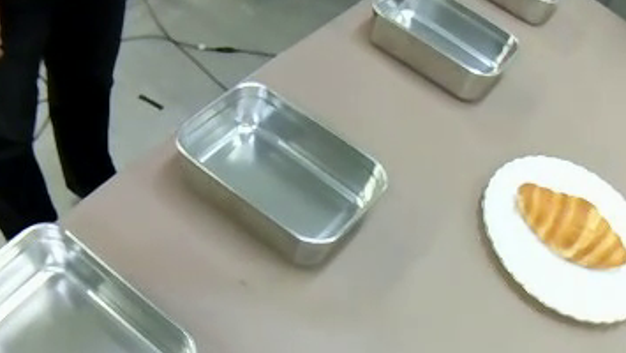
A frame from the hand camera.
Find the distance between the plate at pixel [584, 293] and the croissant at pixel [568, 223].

8.2cm.

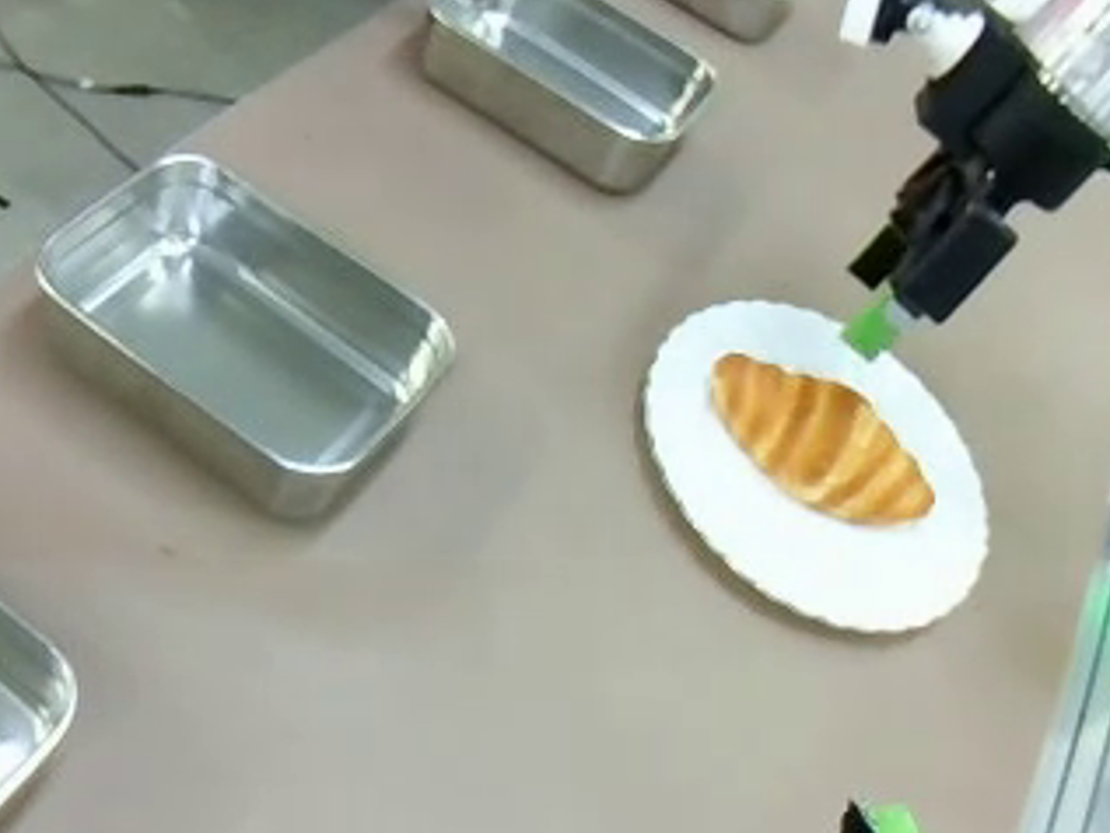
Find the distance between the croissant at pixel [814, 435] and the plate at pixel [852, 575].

8.3cm.

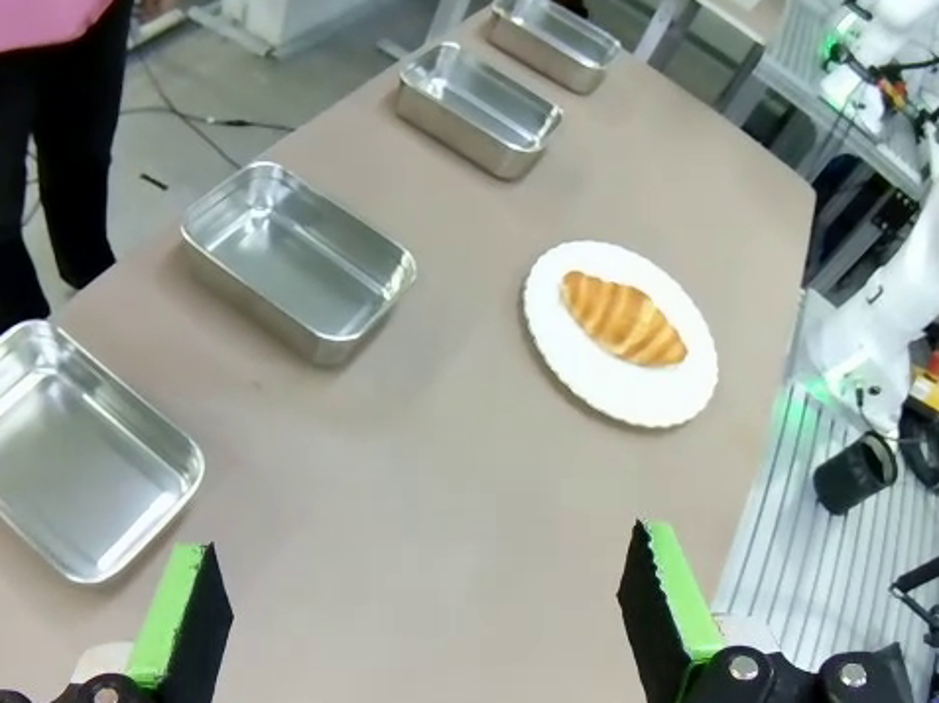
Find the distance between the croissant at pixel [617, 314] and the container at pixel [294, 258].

32.0cm.

